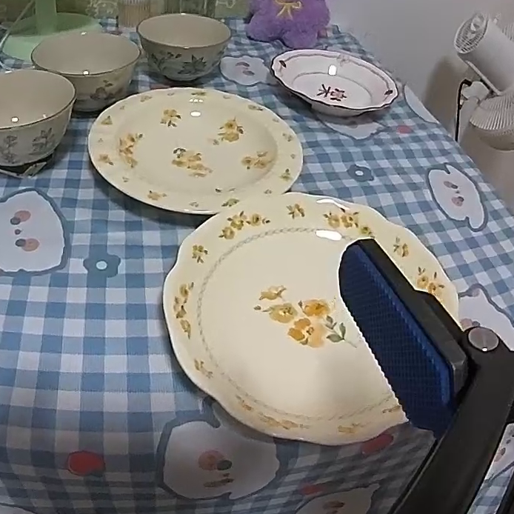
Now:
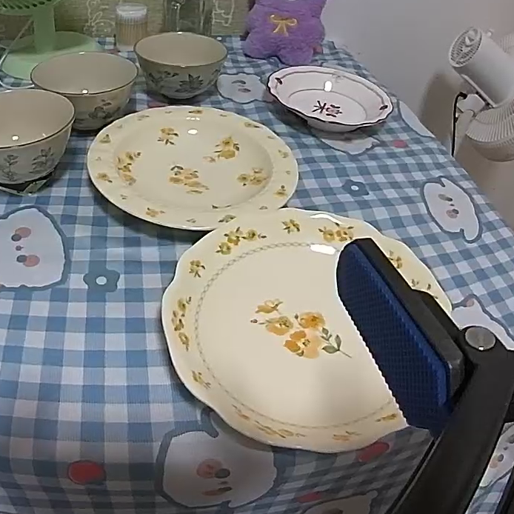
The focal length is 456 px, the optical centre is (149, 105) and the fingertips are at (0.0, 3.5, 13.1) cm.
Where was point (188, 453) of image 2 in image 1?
[189, 444]
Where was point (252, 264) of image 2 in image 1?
[256, 249]
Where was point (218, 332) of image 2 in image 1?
[221, 319]
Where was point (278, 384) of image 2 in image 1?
[281, 373]
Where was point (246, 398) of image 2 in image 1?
[249, 388]
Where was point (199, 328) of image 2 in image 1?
[201, 316]
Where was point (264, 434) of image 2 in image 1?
[267, 425]
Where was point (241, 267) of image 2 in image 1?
[245, 253]
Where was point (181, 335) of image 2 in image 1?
[183, 323]
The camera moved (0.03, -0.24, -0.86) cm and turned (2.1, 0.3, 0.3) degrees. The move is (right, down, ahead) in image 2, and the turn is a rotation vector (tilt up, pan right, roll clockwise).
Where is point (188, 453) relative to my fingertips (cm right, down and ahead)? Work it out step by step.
In image 1: (189, 444)
Lens distortion: too large to triangulate
Depth: about 21.4 cm
Right of the camera: about 2.3 cm
Down from the camera: about 20.8 cm
Offset = (right, down, depth) - fingertips = (2.3, 20.8, 21.4) - (0.0, 3.5, 13.1) = (2.3, 17.3, 8.3) cm
Between the fingers? no
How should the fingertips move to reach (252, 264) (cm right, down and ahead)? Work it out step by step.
In image 1: (256, 249)
Lens distortion: too large to triangulate
Depth: about 34.0 cm
Right of the camera: about 8.2 cm
Down from the camera: about 12.6 cm
Offset = (right, down, depth) - fingertips = (8.2, 12.6, 34.0) - (0.0, 3.5, 13.1) = (8.2, 9.1, 20.9) cm
Between the fingers? no
